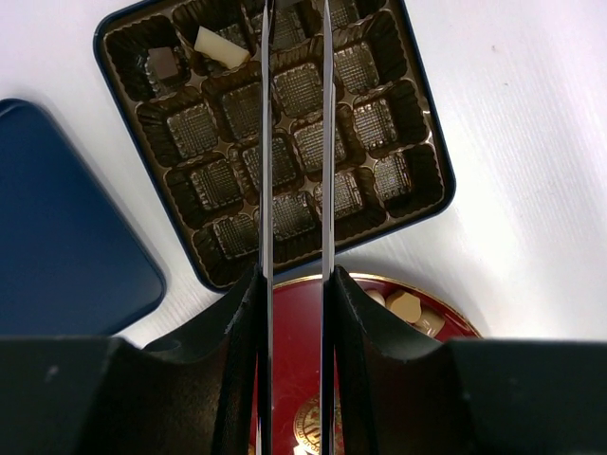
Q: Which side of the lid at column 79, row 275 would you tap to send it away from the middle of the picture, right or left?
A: Right.
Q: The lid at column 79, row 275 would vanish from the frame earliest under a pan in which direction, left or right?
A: Right.
